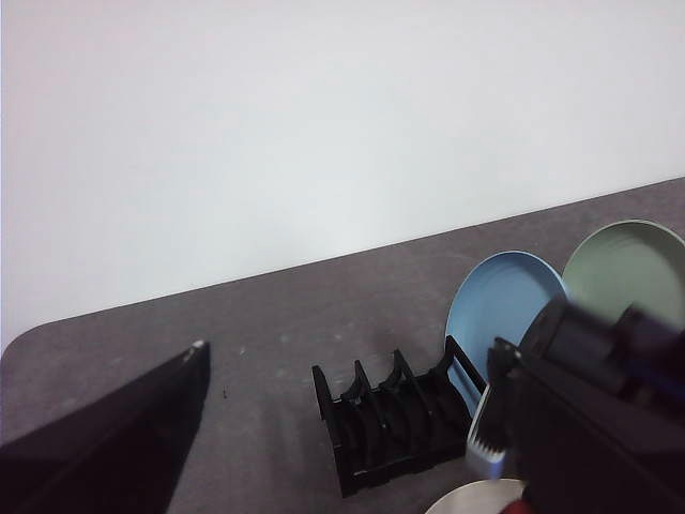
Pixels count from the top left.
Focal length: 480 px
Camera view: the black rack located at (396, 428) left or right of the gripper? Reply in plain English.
In this image, the black rack located at (396, 428) sits on the gripper's right.
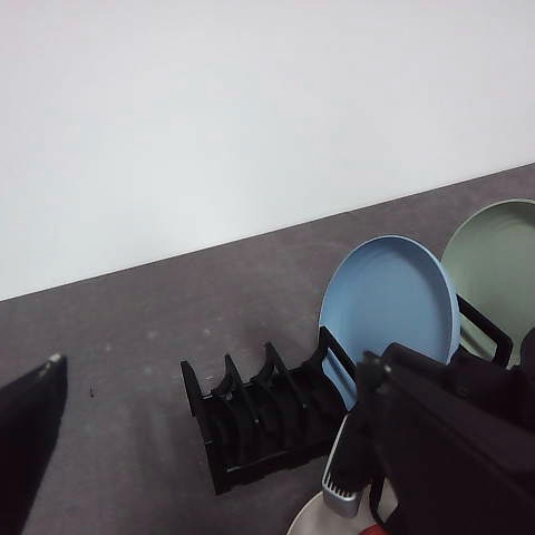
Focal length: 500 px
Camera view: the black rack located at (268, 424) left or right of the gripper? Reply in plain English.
In this image, the black rack located at (268, 424) sits on the gripper's right.
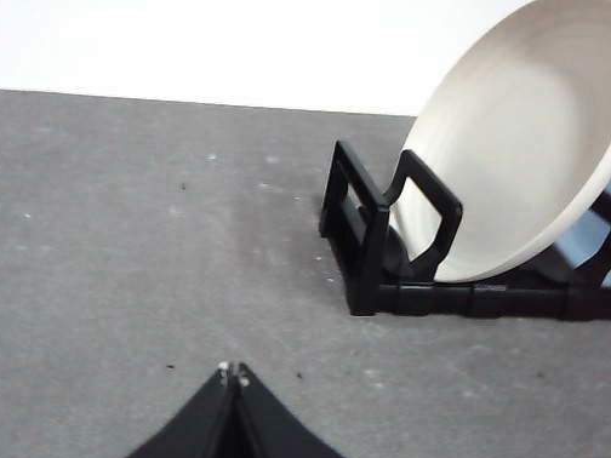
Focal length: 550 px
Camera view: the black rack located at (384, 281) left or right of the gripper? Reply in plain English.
In this image, the black rack located at (384, 281) sits on the gripper's right.
